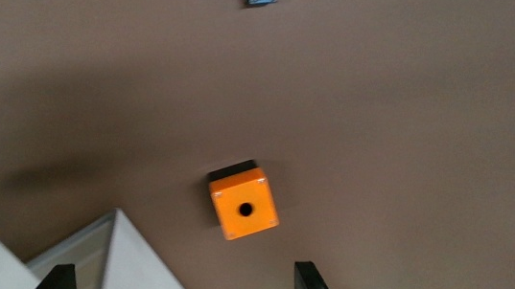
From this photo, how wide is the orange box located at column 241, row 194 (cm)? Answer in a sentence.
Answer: I'd estimate 7.6cm.
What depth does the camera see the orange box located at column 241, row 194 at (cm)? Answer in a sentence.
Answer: That's 48.7cm.
